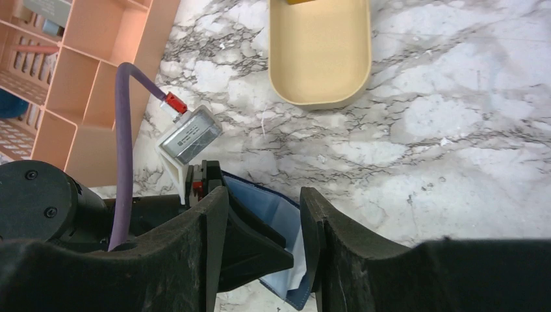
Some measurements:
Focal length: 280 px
Q1. How far off is the tan oval plastic tray seen at 318,58 from whoever took this picture? (in inches)
A1. roughly 12.4 inches

Q2. How much distance separates the camera from the surface at 312,152? (in inches)
A2. roughly 12.6 inches

Q3. camera to the surface at 422,154 distance pls
(in inches)
A3. roughly 11.1 inches

Q4. Estimate the distance between the camera and the surface at 422,219. (in inches)
A4. roughly 11.1 inches

Q5. Say the depth of the surface at 263,162. (in inches)
A5. roughly 13.3 inches

